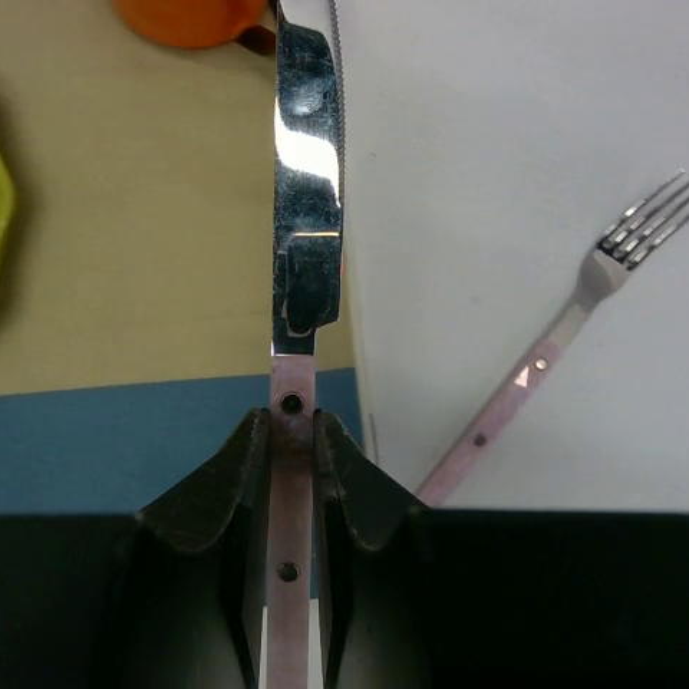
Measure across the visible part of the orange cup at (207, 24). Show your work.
Real size ≈ 5.7 cm
Opposite edges: (127, 24), (254, 24)
Apparent size = 254 - 127 = 127 px
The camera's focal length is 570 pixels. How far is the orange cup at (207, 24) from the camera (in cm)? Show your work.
Distance = focal length · real size / apparent size = 570 · 5.7 / 127 = 25.6 cm
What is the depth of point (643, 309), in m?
0.28
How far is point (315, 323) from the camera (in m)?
0.14
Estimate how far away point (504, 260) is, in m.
0.27
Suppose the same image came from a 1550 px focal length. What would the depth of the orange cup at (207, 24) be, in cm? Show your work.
Distance = focal length · real size / apparent size = 1550 · 5.7 / 127 = 69.6 cm
